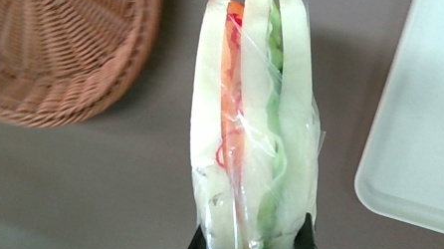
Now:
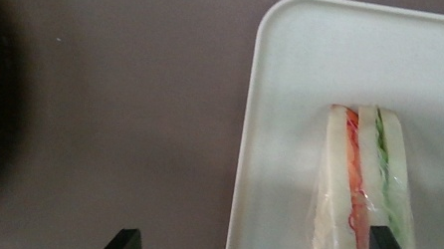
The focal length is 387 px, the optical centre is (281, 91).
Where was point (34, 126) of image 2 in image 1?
[187, 35]
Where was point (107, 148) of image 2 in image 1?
hidden
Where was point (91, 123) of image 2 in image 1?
hidden
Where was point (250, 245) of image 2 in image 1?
[383, 145]
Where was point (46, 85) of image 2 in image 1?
out of view
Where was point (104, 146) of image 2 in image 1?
hidden
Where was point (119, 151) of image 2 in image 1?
hidden
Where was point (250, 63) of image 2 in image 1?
out of view
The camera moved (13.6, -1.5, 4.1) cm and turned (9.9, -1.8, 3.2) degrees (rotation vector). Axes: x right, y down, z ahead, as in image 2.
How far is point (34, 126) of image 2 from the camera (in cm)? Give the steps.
Same point in image 1: (187, 35)
Lens distortion: small
Corrected for the turn = (187, 35) rotated by (-9.9, 1.8, -3.2) degrees = (199, 107)
Disparity in x = 199 - 34 = 165 px
Pixels from centre = 199 - 281 = -82 px
Depth = (focal length * move right - pixels from centre * move ahead) / disparity = (387 * 13.6 - (-82) * 4.1) / 165 = (5263.2 - (-336.2)) / 165 = 5599.4 / 165 = 33.9 cm
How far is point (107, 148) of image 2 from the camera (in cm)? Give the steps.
Same point in image 1: hidden, so can't triangulate
Depth: about 32.3 cm
